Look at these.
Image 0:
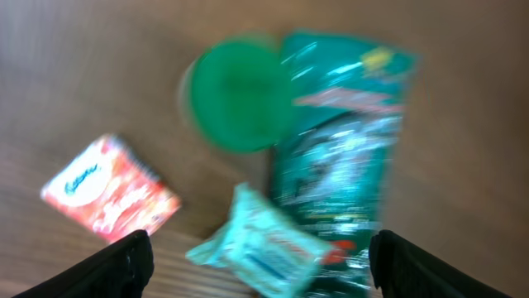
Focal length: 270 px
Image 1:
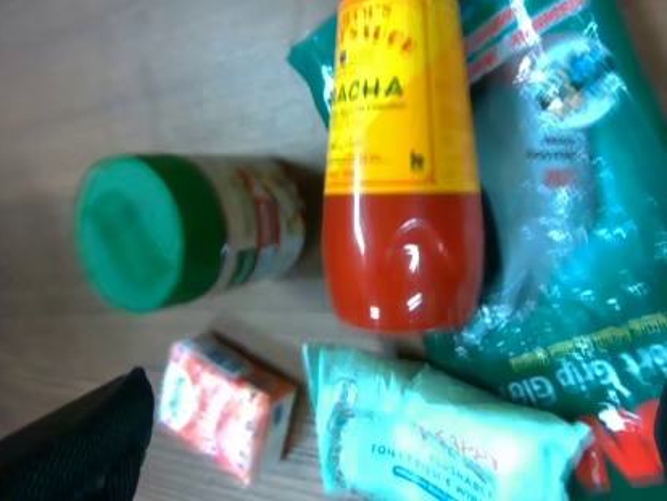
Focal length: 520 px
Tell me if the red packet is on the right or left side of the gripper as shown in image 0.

left

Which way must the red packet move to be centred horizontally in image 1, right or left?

right

